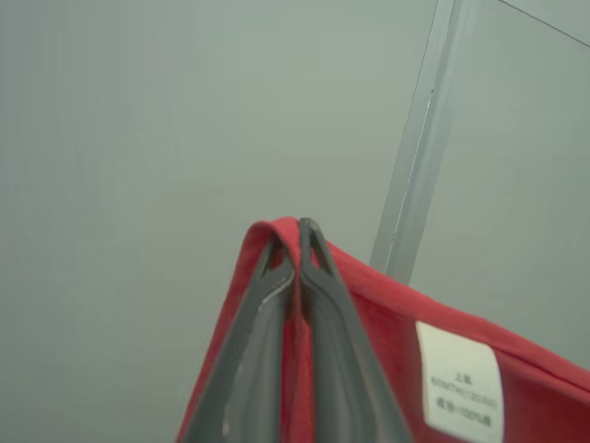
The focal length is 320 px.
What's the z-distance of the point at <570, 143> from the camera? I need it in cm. 53.4 cm.
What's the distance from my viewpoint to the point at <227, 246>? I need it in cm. 40.7 cm.
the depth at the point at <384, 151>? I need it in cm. 44.6 cm.
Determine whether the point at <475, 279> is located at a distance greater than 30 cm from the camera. Yep.
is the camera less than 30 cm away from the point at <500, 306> Nope.
